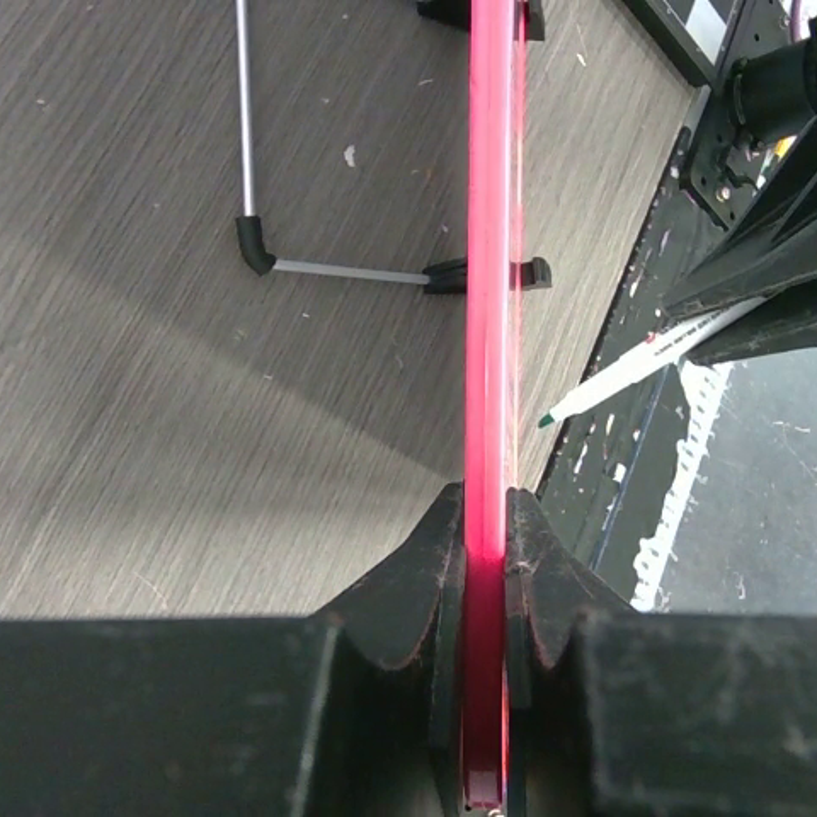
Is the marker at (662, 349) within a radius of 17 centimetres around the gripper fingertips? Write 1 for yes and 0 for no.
1

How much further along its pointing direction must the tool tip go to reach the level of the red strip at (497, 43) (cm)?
2.4 centimetres

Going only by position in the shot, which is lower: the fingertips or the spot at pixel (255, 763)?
the spot at pixel (255, 763)

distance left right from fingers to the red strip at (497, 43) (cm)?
0.3 centimetres right

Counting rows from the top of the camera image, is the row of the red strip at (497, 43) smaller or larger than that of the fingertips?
smaller

